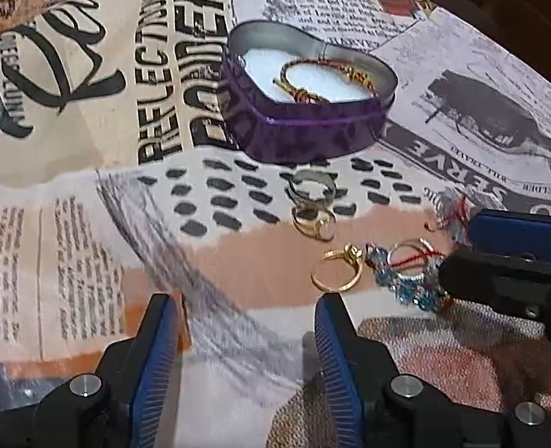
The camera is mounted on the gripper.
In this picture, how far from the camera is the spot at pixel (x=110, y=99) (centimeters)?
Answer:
Approximately 22.5 centimeters.
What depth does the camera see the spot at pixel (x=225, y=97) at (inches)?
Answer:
The spot at pixel (x=225, y=97) sits about 8.5 inches away.
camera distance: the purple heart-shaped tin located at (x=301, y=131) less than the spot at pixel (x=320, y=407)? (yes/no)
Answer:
No
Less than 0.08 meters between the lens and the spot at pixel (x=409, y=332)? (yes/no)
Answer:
No
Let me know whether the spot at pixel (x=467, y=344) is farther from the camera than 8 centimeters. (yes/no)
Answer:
Yes
